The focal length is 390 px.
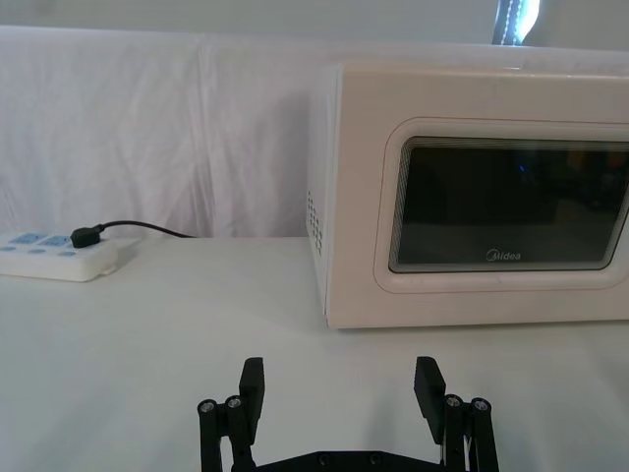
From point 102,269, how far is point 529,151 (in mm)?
497

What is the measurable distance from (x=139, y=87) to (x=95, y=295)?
0.33 metres

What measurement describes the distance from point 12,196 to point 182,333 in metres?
0.47

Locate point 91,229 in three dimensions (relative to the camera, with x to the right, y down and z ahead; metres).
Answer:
(-0.301, -0.008, 0.516)

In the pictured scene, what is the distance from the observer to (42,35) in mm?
559

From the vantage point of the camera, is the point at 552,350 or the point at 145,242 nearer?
the point at 552,350

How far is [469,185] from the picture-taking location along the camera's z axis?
0.34 metres

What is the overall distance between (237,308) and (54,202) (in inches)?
16.79

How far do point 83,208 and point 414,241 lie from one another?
56.6cm

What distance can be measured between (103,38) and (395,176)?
511mm

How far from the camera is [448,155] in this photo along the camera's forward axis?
32.8 centimetres

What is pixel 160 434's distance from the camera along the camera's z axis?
0.900 feet

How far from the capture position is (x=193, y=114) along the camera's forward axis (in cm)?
61.5

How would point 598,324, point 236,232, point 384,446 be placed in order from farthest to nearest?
1. point 236,232
2. point 598,324
3. point 384,446

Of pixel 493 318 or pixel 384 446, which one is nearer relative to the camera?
pixel 384 446

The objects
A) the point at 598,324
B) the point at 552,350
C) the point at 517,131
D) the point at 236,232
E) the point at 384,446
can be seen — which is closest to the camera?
the point at 384,446

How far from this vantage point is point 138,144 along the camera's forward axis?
62.2 cm

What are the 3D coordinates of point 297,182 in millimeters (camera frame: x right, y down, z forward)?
(-35, -91, 669)

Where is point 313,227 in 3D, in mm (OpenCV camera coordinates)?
(-7, -11, 528)

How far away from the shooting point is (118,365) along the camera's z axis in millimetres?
340

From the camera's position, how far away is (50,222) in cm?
65.2

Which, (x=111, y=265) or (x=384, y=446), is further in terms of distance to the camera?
(x=111, y=265)

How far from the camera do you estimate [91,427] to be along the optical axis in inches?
10.94
